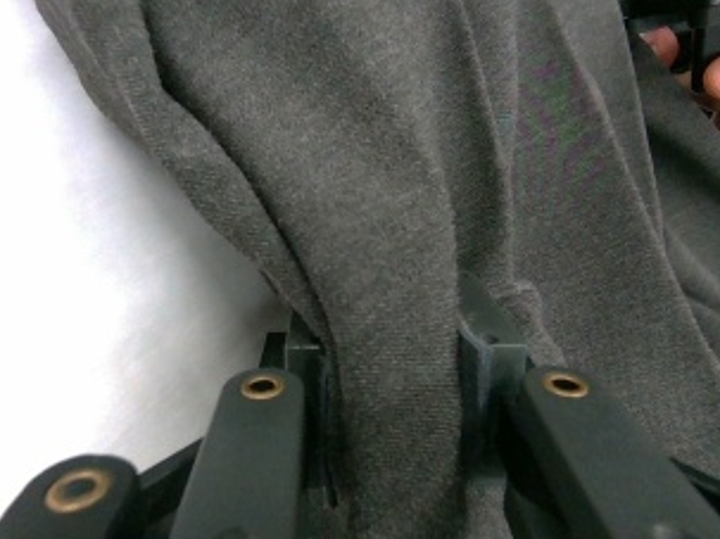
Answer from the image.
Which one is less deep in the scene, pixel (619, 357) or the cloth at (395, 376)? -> cloth at (395, 376)
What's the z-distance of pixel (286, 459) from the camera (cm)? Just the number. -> 5.8
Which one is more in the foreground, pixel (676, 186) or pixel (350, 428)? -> pixel (350, 428)
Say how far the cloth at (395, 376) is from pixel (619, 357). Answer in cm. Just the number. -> 11.9
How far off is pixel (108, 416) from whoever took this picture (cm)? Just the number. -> 11.8
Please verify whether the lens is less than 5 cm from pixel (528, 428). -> Nope.
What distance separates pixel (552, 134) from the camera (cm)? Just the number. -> 16.8
